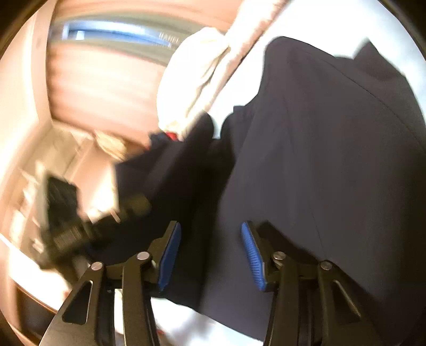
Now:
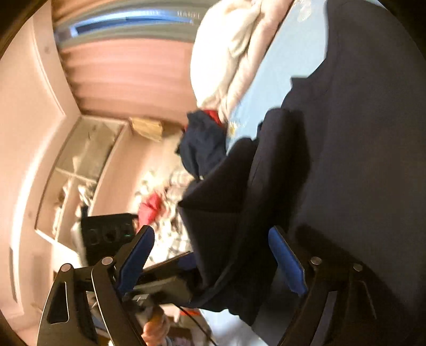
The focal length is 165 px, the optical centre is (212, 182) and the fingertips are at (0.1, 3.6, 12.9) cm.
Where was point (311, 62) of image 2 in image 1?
[251, 92]
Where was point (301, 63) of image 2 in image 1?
[245, 94]
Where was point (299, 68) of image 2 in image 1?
[242, 99]
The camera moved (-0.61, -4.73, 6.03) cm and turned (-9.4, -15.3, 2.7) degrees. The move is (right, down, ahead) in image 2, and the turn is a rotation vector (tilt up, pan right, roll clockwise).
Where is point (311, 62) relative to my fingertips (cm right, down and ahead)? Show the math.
Same point in image 1: (251, 92)
Lens distortion: too large to triangulate
Estimated depth ≈ 15.4 cm
Right of the camera ≈ 13.9 cm
Down from the camera ≈ -16.9 cm
From the fingertips = (right, down, depth) - fingertips = (13.9, -16.9, 15.4) - (0.1, 3.6, 12.9) = (13.8, -20.5, 2.5) cm
Would closing now pinch that exact spot? no
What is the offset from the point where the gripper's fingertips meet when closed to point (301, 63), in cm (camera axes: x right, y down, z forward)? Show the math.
Same point in image 1: (245, 94)
Lens distortion: too large to triangulate
Estimated depth ≈ 18.1 cm
Right of the camera ≈ 14.0 cm
Down from the camera ≈ -18.7 cm
From the fingertips = (right, down, depth) - fingertips = (14.0, -18.7, 18.1) - (0.1, 3.6, 12.9) = (13.9, -22.3, 5.2) cm
Would closing now pinch that exact spot? no
